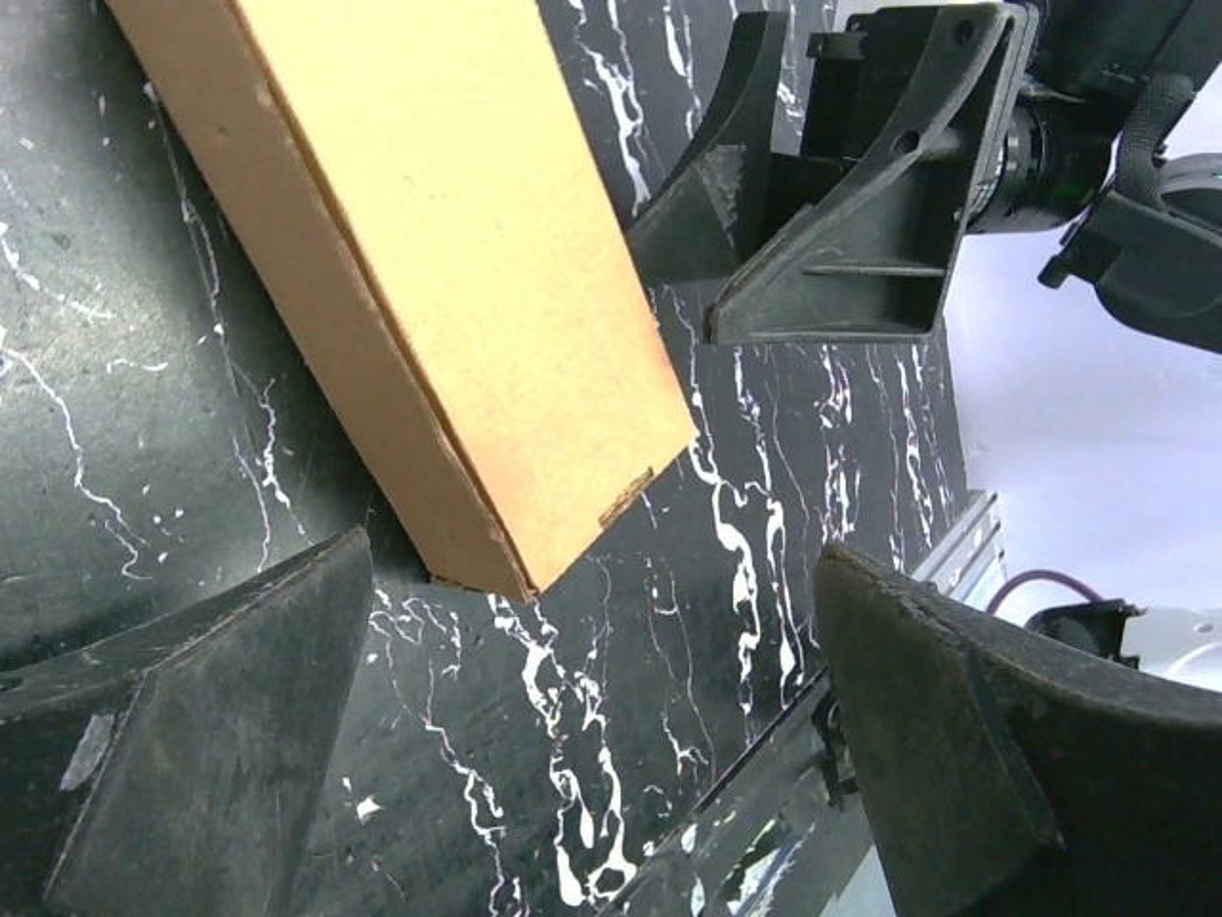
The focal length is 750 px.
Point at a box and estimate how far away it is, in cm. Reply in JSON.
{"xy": [392, 153], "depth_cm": 17.4}
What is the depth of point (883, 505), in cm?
51.3
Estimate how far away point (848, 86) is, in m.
0.281
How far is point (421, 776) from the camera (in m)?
0.231
